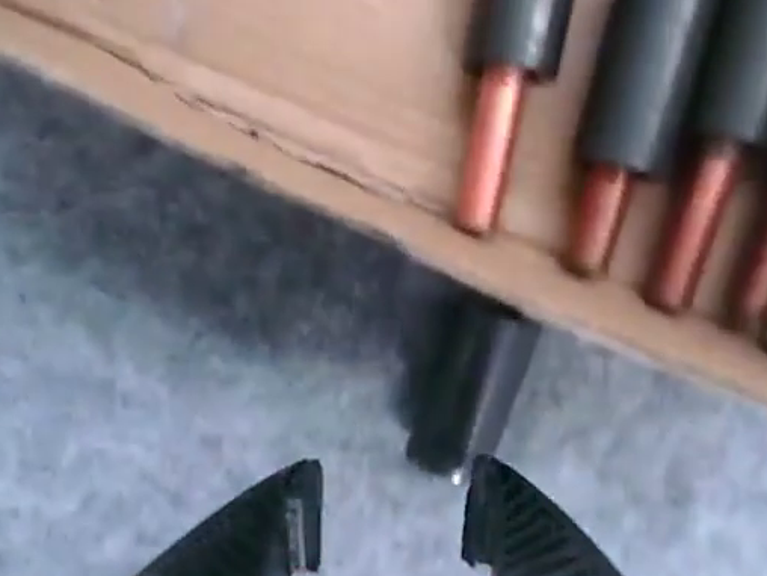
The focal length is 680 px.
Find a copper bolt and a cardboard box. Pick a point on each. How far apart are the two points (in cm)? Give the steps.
Copper bolt: pixel (495, 123), depth: about 13.3 cm
Cardboard box: pixel (334, 96), depth: about 14.0 cm
Offset across the image: about 3.3 cm
Depth offset = 14.0 - 13.3 = 0.7 cm
Total distance = sqrt(offset across the image^2 + depth offset^2) = sqrt(3.3^2 + 0.7^2) = 3.4 cm
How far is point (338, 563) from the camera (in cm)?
16.3
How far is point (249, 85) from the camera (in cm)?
14.0
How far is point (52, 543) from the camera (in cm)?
16.5
